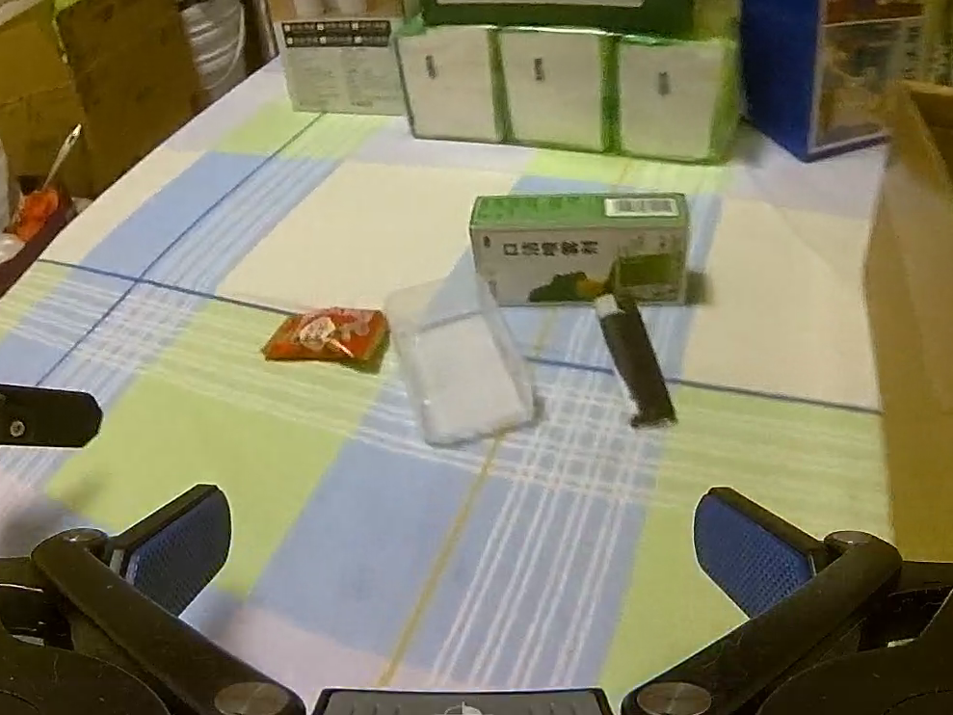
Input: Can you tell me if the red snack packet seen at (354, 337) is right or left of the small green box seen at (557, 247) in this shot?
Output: left
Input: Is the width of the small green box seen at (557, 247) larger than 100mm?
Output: No
